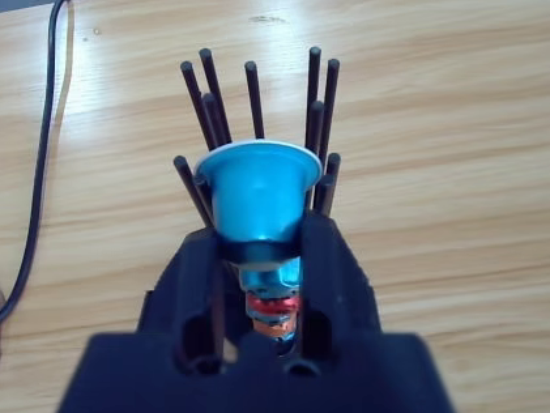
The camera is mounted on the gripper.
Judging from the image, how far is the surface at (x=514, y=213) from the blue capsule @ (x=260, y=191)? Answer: That's roughly 11.3 inches.
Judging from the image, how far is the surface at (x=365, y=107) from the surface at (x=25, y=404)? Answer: That's roughly 14.2 inches.
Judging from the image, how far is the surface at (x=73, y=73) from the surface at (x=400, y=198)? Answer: That's roughly 13.2 inches.
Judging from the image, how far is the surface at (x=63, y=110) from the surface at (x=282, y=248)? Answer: That's roughly 14.2 inches.
